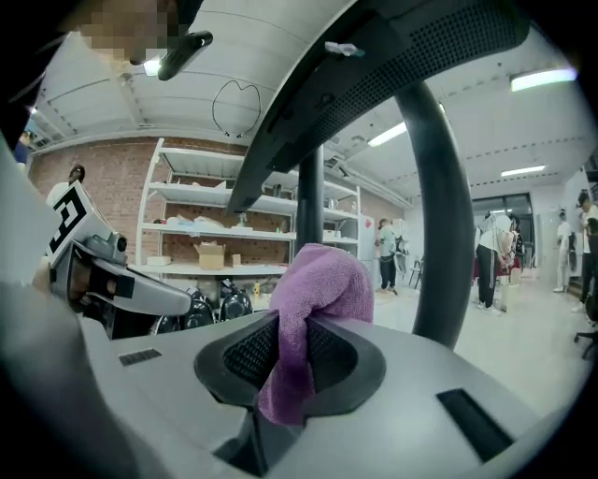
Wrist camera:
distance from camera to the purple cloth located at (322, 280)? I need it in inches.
3.9 in

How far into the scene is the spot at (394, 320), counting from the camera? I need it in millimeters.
912 mm

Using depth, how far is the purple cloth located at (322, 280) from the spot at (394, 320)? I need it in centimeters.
127.8 cm

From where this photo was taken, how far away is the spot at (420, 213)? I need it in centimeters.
396.4 cm

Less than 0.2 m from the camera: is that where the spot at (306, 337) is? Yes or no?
yes

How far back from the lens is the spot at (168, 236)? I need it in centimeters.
158.3 cm

